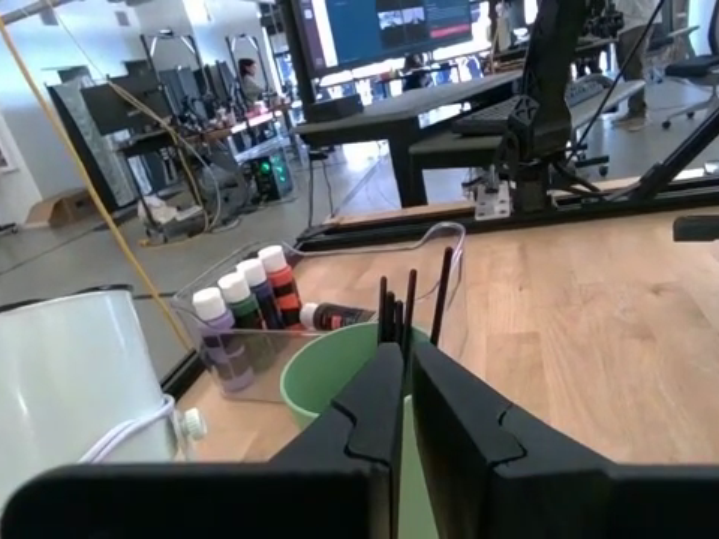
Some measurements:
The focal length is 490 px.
(1) between the surface at (63, 216) and the surface at (370, 349) which is further from camera
Solution: The surface at (63, 216)
(2) Has the surface at (74, 372) got more than 0.3 feet of space between it and the camera? Answer yes or no.
Solution: Yes
(3) At what distance from the camera does the surface at (466, 171) appear? In feet, please. A rough figure will do.
Solution: 4 feet
